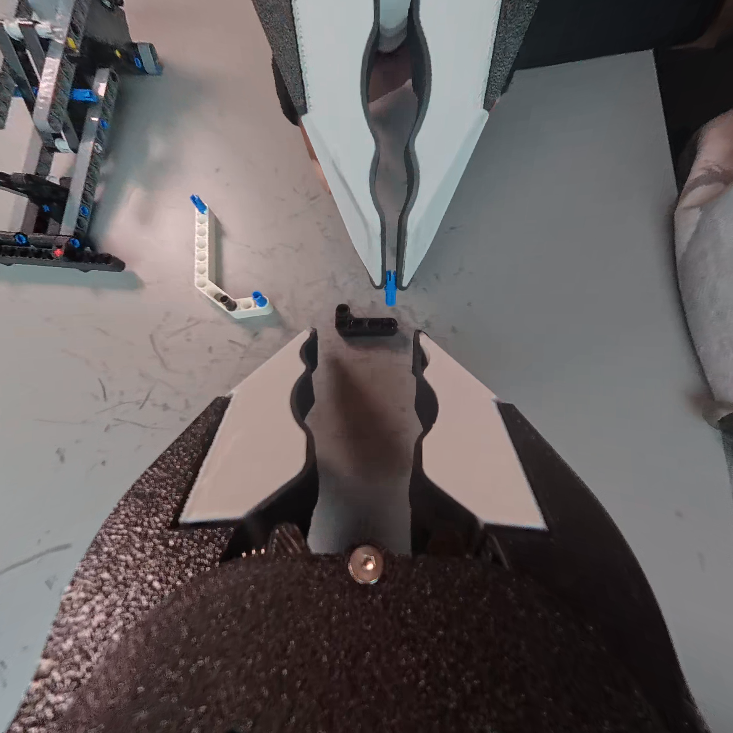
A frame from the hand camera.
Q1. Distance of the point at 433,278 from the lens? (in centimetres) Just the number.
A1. 16.9

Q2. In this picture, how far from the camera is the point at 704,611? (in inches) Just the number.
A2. 4.9

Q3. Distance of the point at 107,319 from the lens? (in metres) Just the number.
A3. 0.170

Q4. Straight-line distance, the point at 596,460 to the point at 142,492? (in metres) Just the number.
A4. 0.173

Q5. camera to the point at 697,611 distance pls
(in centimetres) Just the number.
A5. 12.6

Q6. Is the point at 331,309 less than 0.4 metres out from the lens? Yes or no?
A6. Yes

